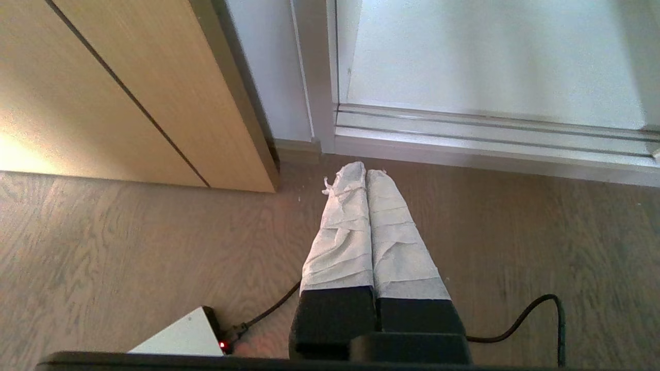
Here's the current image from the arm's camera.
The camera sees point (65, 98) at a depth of 46.5 cm.
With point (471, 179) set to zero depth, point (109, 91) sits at -33.3 cm.
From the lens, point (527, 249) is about 70.3 cm away.
